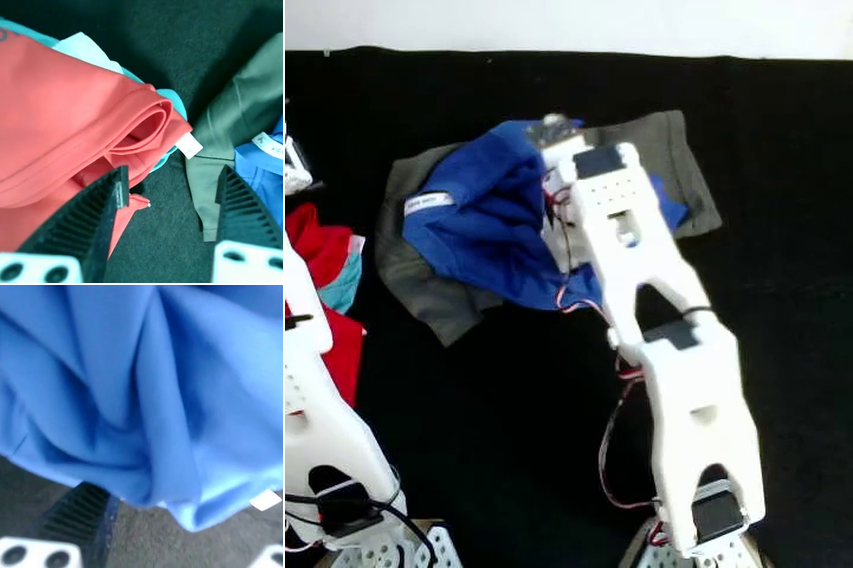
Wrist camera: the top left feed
Give me the range from the camera to the grey-green shirt @ (263, 82). -> 20.7 centimetres
What's the distance to point (224, 117) from the camera position? -> 21.6 centimetres
Under 38 centimetres from the camera, point (209, 172)? -> yes
In this picture, how far from the camera is point (219, 153)? -> 22.3 centimetres
From the camera, how far is point (226, 142)? -> 22.1 centimetres
